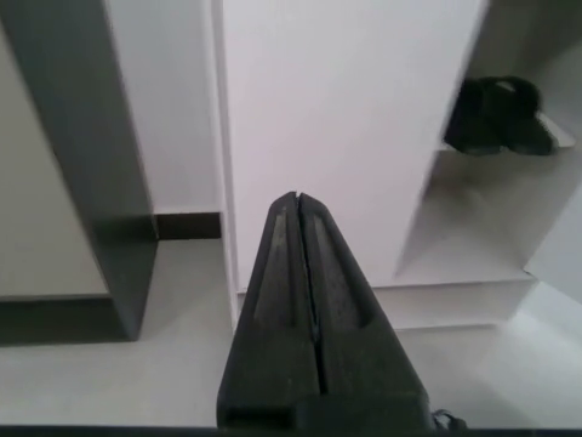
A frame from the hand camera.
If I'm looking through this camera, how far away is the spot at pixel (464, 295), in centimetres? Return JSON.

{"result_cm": 50.1}

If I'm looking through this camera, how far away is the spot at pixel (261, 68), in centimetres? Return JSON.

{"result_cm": 26.4}

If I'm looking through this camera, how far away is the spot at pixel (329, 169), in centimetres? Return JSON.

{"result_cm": 32.5}

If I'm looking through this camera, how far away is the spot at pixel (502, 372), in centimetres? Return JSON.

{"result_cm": 47.7}

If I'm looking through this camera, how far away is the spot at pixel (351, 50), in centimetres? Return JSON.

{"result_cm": 26.5}

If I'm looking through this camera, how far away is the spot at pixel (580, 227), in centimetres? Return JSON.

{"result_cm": 39.1}

